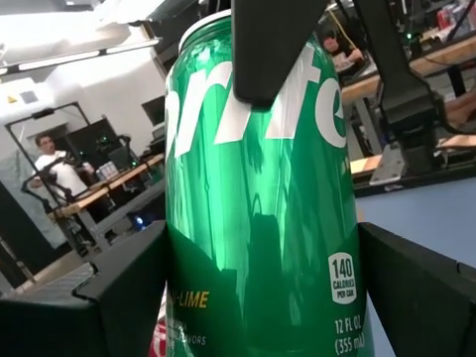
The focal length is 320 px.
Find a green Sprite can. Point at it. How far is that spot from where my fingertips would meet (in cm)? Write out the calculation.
Where the fingertips would meet: at (263, 237), depth ≈ 11.0 cm
Green Sprite can: at (267, 291), depth ≈ 8.4 cm
Forward = object depth - fingertip depth = 8.4 - 11.0 = -2.6 cm
Right of the fingertips ≈ -0.1 cm
Down from the fingertips ≈ 1.0 cm
Total distance = sqrt(forward^2 + right^2 + down^2) = sqrt((-2.6)^2 + (-0.1)^2 + 1.0^2) = 2.8 cm
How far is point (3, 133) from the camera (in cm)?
384.4
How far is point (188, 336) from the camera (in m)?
0.089
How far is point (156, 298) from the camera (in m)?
0.090
